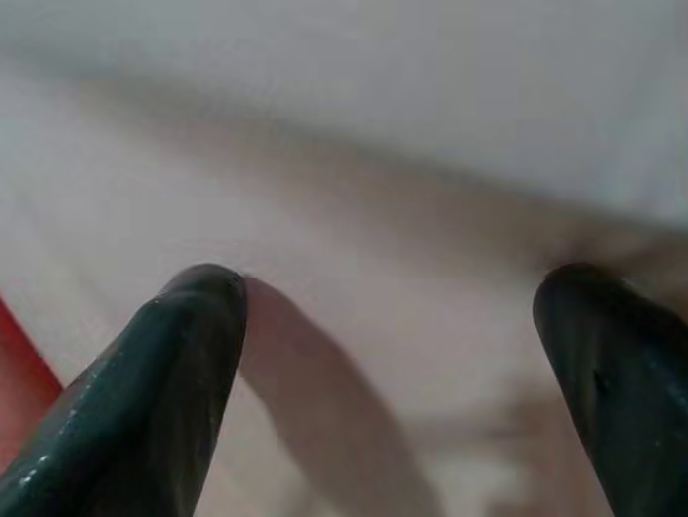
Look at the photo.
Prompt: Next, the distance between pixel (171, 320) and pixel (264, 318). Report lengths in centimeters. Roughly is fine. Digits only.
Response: 4

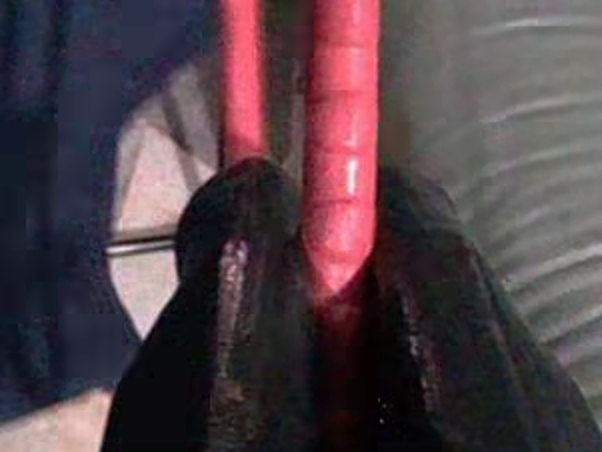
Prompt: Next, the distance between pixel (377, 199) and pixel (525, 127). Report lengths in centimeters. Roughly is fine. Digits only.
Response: 46

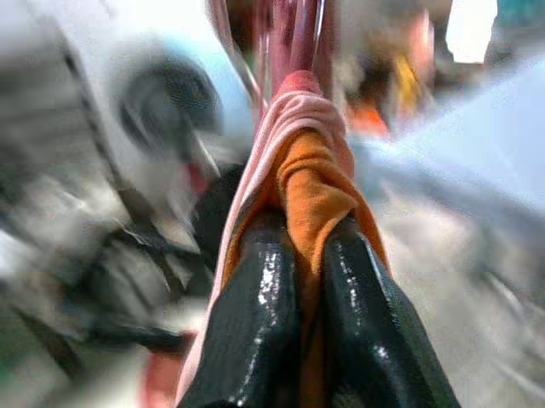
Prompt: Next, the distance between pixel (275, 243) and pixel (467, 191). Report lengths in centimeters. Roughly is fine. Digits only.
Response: 33

